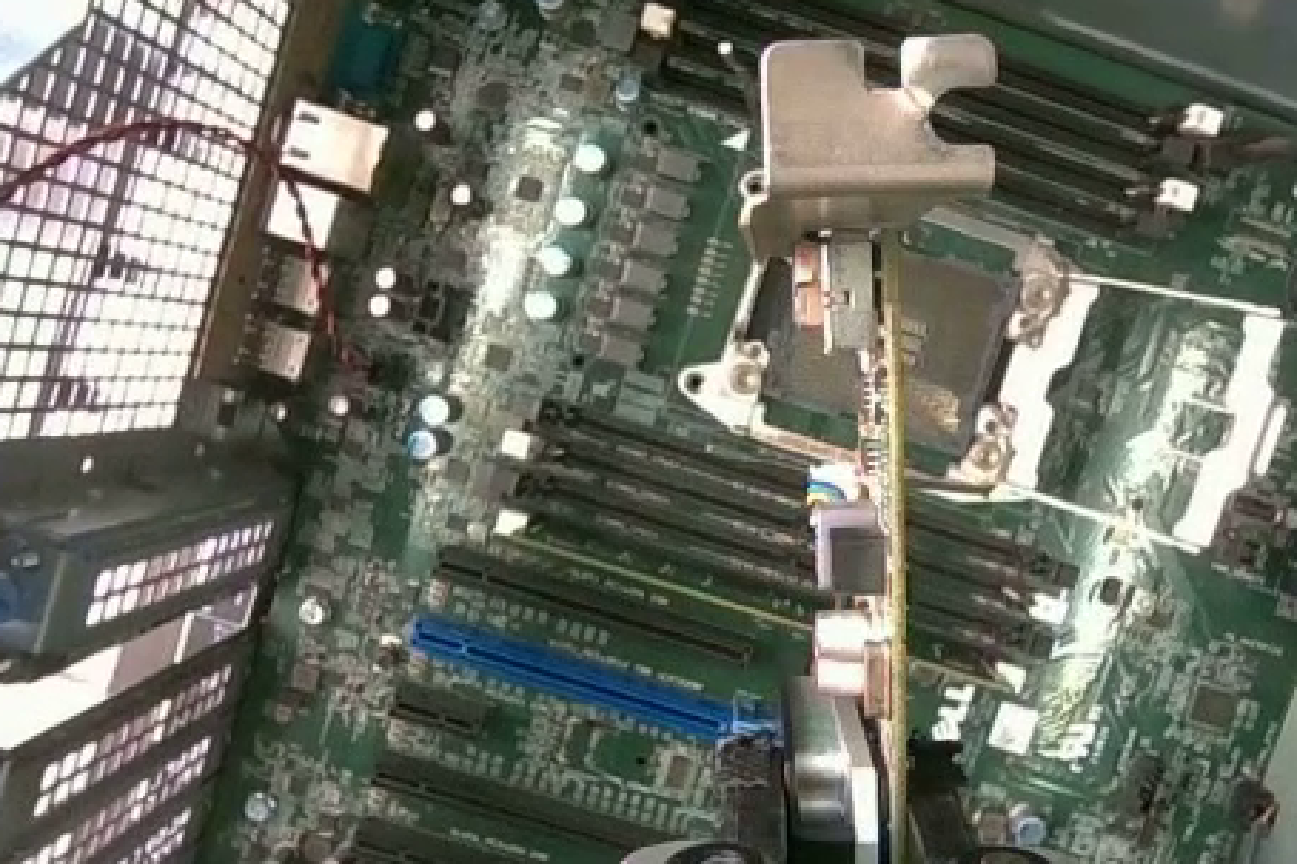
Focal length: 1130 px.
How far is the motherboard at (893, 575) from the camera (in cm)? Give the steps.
True size: about 29.3 cm
Opposite edges: (285, 396), (1288, 692)
Apparent size = sqrt((1288 - 285)^2 + (692 - 396)^2) = 1046 px
Distance = focal length * true size / apparent size = 1130 * 29.3 / 1046 = 31.7 cm
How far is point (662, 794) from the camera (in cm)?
31.6
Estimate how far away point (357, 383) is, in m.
0.305
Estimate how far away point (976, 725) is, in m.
0.318
